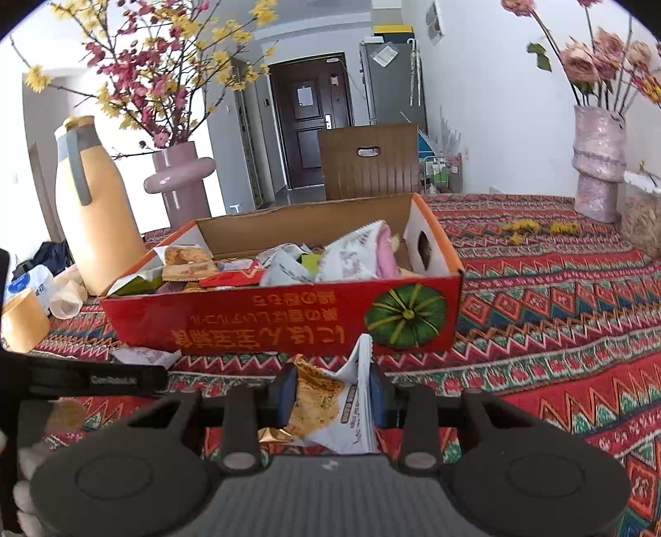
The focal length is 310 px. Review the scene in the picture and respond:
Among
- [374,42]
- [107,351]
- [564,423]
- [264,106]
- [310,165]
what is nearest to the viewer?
[564,423]

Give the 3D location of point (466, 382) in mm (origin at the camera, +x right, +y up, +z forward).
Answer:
(95, -59, 197)

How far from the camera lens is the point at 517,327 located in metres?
0.235

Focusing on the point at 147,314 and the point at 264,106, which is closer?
the point at 147,314

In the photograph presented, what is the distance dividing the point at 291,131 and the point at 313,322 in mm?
4710

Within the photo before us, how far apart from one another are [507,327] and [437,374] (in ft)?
0.287

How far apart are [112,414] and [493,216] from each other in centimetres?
60.7

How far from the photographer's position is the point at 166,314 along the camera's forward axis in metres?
0.232

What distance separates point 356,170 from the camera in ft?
3.679

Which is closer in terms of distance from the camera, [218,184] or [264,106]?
[218,184]

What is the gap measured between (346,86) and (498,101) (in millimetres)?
3571

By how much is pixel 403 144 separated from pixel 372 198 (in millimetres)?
834

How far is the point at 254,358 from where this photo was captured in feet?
0.822

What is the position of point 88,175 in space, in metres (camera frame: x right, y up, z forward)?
(-0.375, 0.190, 0.334)

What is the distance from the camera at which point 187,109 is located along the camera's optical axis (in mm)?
433

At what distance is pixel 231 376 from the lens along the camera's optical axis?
0.234 metres

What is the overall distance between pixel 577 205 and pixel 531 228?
9.70 inches

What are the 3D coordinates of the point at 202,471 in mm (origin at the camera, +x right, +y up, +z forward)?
(-25, -34, 49)

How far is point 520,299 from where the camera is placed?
10.56 inches

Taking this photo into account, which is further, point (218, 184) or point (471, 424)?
point (218, 184)

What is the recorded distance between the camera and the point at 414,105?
2464 millimetres

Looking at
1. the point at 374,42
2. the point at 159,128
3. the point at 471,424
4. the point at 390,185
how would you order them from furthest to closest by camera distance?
the point at 374,42, the point at 390,185, the point at 159,128, the point at 471,424

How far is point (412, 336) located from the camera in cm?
21.9
